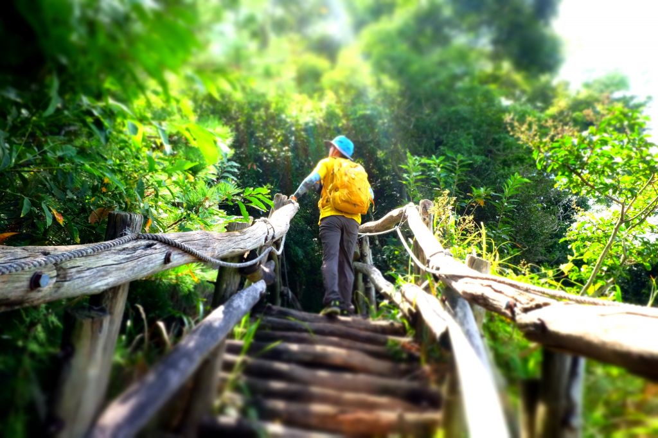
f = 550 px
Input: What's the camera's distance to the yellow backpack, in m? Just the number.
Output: 4.80
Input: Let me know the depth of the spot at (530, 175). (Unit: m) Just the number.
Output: 4.02
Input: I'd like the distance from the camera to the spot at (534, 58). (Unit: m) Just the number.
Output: 1.64
